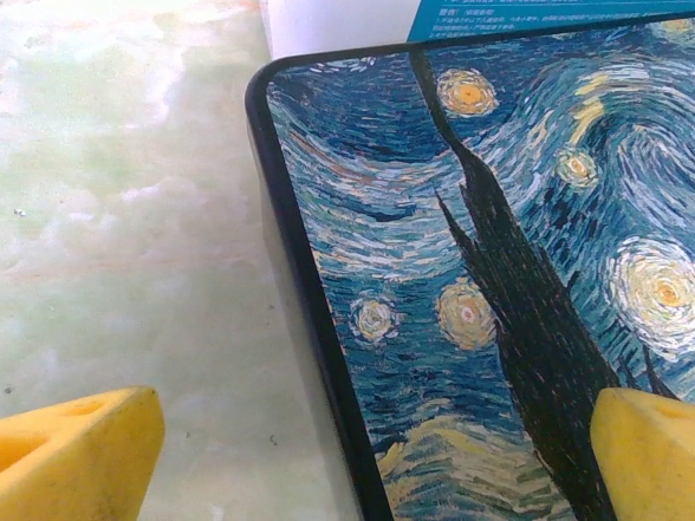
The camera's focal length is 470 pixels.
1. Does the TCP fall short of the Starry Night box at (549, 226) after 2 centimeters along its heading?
Yep.
